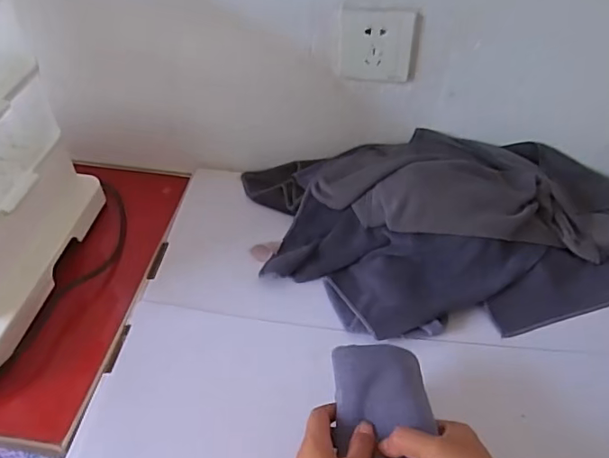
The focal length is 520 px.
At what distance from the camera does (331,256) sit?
642 mm

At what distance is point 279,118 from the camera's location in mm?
716

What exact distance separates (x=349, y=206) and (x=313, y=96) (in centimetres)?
15.8

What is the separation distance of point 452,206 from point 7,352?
51.2cm

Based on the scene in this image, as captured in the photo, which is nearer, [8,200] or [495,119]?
[8,200]

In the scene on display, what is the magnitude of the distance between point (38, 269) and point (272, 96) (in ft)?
1.17

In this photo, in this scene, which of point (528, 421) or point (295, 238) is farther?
point (295, 238)

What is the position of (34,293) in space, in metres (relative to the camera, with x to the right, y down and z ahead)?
(-0.307, 0.073, 0.594)

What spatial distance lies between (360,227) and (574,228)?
0.26m

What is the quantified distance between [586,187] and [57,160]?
678 mm

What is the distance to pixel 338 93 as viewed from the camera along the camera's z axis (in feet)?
2.21

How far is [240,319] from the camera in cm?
61.0

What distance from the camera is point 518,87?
2.134 ft

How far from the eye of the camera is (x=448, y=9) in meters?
0.58

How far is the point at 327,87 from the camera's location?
2.199ft

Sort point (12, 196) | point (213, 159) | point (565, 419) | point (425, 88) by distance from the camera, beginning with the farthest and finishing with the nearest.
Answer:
point (213, 159) → point (425, 88) → point (12, 196) → point (565, 419)

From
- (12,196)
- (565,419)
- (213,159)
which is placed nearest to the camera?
(565,419)

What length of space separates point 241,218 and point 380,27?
0.29 m

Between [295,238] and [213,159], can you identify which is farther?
[213,159]

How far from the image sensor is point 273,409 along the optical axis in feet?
1.78

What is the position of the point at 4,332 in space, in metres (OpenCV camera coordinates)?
(-0.316, 0.109, 0.552)

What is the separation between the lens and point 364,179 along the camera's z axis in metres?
0.64

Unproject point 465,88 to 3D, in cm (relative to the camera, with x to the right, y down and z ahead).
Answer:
(19.9, -17.3, 64.4)
